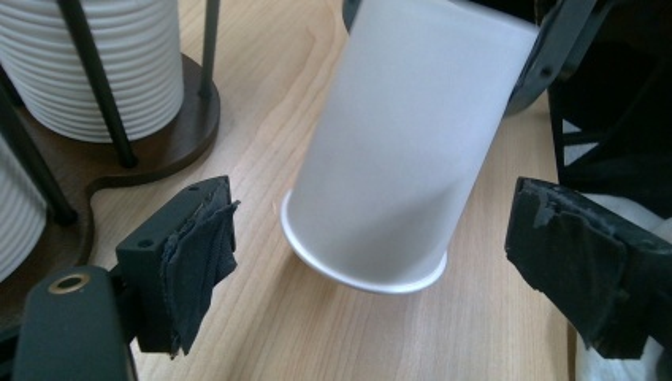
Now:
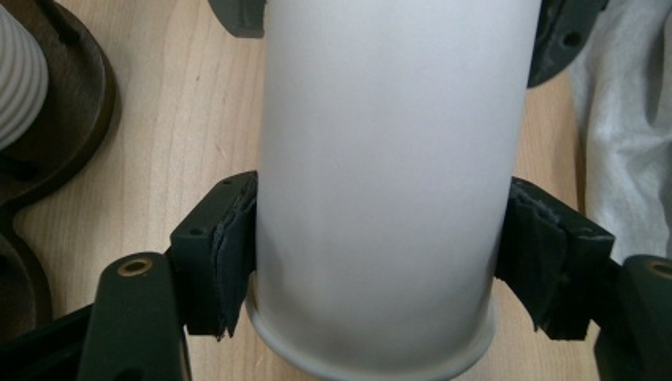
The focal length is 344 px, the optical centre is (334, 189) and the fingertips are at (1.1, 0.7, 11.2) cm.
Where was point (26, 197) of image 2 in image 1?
[118, 180]
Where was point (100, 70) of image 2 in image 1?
[213, 119]
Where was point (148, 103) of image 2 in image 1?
[233, 155]
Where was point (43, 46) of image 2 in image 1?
[186, 92]
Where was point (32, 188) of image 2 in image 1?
[127, 174]
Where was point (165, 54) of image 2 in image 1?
[260, 129]
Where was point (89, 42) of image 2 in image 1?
[215, 101]
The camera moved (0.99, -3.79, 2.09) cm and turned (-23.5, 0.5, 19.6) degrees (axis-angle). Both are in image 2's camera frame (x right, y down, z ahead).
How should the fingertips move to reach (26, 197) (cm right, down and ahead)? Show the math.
Same point in image 1: (118, 180)
Lens distortion: small
Corrected for the turn = (118, 180) rotated by (23.5, -0.5, -19.6) degrees = (88, 114)
Parallax in y = 114 − 197 = -83 px
Pixels from centre = 114 − 189 = -75 px
Depth = (focal length × move down − pixels from centre × move ahead) / parallax = (344 × (-3.79) − (-75) × 2.09) / (-83) = (-1303.76 − (-156.75)) / (-83) = -1147.01 / (-83) = 13.8 cm
Right of the camera = (x − centre x) × depth / focal length = (26 − 334) × 13.8 / 344 = -12.4 cm
Down from the camera = (y − centre y) × depth / focal length = (197 − 189) × 13.8 / 344 = 0.3 cm
From the fingertips = (right, down, depth) − fingertips = (-12.4, 0.3, 13.8) − (1.1, 0.7, 11.2) = (-13.5, -0.4, 2.6) cm
Between the fingers? no
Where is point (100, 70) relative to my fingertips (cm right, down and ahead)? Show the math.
Same point in image 1: (213, 119)
Lens distortion: small
Corrected for the turn = (213, 119) rotated by (23.5, -0.5, -19.6) degrees = (144, 9)
Parallax in y = 9 − 70 = -61 px
Pixels from centre = 9 − 189 = -180 px
Depth = (focal length × move down − pixels from centre × move ahead) / parallax = (344 × (-3.79) − (-180) × 2.09) / (-61) = (-1303.76 − (-376.2)) / (-61) = -927.56 / (-61) = 15.2 cm
Right of the camera ≈ -10.5 cm
Down from the camera ≈ -5.3 cm
From the fingertips = (right, down, depth) − fingertips = (-10.5, -5.3, 15.2) − (1.1, 0.7, 11.2) = (-11.6, -6.0, 4.0) cm
Between the fingers? no
